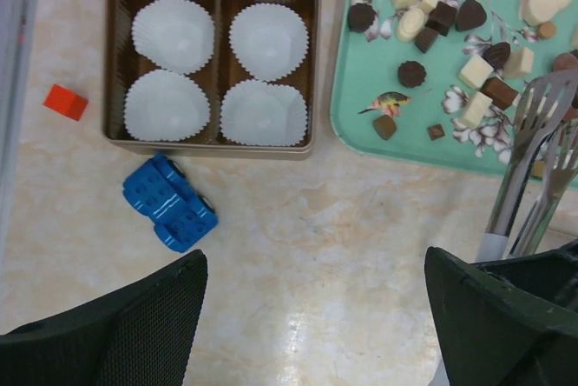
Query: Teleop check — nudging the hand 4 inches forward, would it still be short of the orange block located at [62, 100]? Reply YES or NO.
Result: YES.
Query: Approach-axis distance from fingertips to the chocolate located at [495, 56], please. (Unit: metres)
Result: About 0.302 metres, forward only.
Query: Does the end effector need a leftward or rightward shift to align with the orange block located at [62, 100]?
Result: From what I can see, left.
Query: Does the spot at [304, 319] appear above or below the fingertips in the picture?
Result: In the picture, the spot at [304, 319] is below the fingertips.
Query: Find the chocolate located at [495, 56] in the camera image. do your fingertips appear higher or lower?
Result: In the camera image, the fingertips appear lower than the chocolate located at [495, 56].
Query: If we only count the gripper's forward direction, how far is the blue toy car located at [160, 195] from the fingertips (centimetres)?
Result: Around 16.2 centimetres to go.
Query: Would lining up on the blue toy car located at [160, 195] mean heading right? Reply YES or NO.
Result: NO.
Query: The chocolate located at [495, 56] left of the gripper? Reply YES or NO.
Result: NO.
